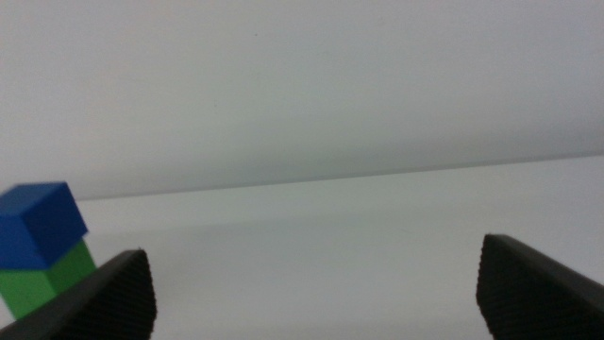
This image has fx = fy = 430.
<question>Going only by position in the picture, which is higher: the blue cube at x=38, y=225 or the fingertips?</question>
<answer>the blue cube at x=38, y=225</answer>
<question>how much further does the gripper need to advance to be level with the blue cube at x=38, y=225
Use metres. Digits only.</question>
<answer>0.183</answer>
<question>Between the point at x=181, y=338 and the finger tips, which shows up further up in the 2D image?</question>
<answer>the finger tips</answer>
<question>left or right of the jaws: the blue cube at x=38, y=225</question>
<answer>left</answer>
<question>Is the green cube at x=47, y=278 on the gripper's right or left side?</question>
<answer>left</answer>
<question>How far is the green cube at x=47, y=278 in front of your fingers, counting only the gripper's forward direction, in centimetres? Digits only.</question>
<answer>17.6</answer>
